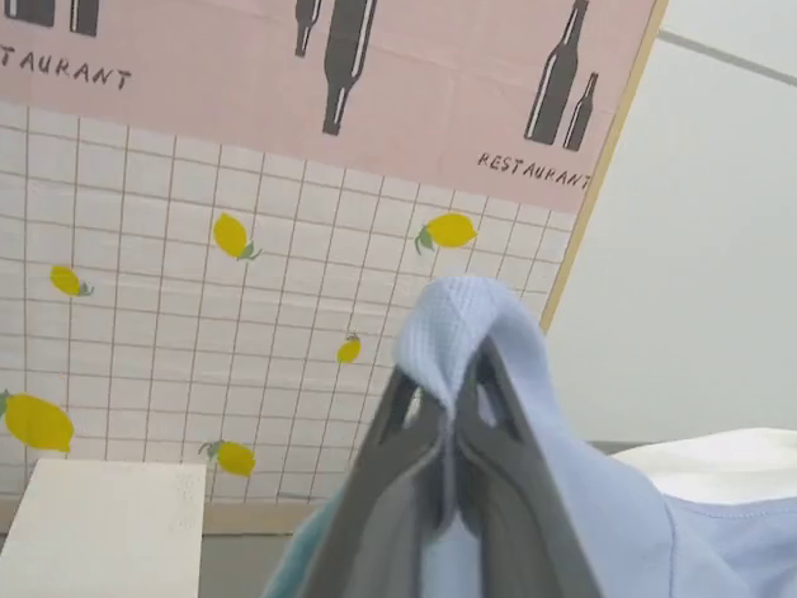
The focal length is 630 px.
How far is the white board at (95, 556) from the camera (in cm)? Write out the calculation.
True span ≈ 21.0 cm
Edges: (0, 553), (200, 560)
Span in the image = √((200 − 0)² + (560 − 553)²) = 200 px
Distance = focal length × true span / span in the image = 630 × 21.0 / 200 = 66.2 cm
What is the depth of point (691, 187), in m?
1.09
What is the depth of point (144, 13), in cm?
60.9
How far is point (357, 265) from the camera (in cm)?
79.1
